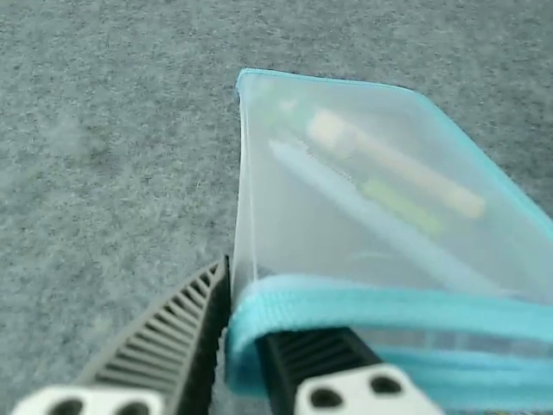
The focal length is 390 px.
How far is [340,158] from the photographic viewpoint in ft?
0.762

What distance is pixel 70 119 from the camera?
0.257 metres

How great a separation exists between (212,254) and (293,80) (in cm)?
13.9

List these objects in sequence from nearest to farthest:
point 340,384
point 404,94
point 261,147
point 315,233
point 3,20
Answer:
point 340,384 → point 315,233 → point 261,147 → point 404,94 → point 3,20

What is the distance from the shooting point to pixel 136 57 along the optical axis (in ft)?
0.951

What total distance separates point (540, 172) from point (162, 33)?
0.289m

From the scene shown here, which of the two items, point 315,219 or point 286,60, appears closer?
point 315,219

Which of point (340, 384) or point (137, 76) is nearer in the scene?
point (340, 384)

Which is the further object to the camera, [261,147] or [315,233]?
[261,147]

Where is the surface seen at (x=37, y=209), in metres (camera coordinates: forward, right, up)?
(0.221, -0.134, 0.000)

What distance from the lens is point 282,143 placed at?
23.4 centimetres

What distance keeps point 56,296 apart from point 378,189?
0.588ft

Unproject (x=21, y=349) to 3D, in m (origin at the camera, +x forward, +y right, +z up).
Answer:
(0.181, -0.118, -0.066)

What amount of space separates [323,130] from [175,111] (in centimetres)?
10.2

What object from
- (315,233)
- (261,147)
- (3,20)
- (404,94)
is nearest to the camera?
(315,233)

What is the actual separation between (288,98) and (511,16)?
0.228 metres

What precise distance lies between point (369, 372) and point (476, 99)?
0.270 m

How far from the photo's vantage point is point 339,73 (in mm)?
292

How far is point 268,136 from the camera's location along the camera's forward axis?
0.237 m

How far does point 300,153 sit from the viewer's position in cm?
23.1

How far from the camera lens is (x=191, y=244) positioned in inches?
8.41

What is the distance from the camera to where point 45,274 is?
201mm

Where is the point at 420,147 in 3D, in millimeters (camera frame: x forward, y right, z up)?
(249, 92, 39)
